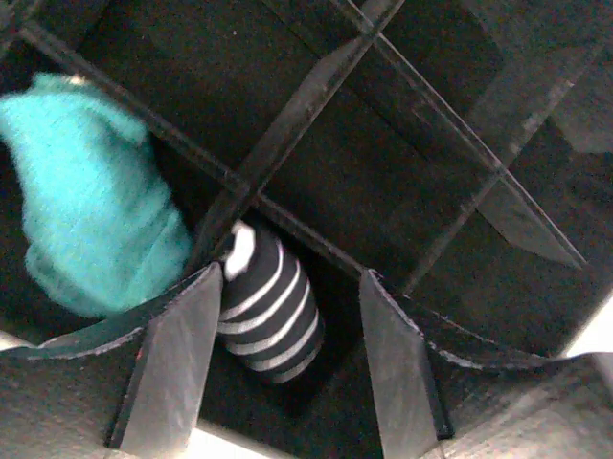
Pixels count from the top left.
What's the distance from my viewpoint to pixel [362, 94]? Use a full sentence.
Pixel [362, 94] appears at a camera distance of 189 mm.
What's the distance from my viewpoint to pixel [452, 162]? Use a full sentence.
Pixel [452, 162] appears at a camera distance of 189 mm.
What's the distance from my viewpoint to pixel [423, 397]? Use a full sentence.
Pixel [423, 397] appears at a camera distance of 75 mm.
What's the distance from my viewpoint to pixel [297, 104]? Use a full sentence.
Pixel [297, 104] appears at a camera distance of 158 mm.
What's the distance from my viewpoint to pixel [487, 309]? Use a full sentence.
Pixel [487, 309] appears at a camera distance of 238 mm.
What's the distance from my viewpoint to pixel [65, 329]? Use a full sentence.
Pixel [65, 329] appears at a camera distance of 137 mm.
